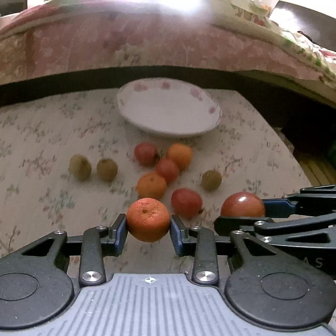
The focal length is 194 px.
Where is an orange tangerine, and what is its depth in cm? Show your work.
Position in the image: (148, 219)
Edge pixels: (148, 197), (148, 242)
Size in pixels = 242 - 197 = 45 px
Real size ≈ 3.4 cm
Depth = focal length · real size / size in pixels = 194 · 3.4 / 45 = 14.7 cm
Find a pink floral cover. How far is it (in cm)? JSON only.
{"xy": [104, 49], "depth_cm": 31.0}
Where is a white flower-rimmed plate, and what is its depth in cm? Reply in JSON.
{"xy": [213, 121], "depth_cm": 29.1}
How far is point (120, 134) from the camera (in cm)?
28.8
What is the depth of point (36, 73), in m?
0.301
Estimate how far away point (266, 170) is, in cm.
26.5
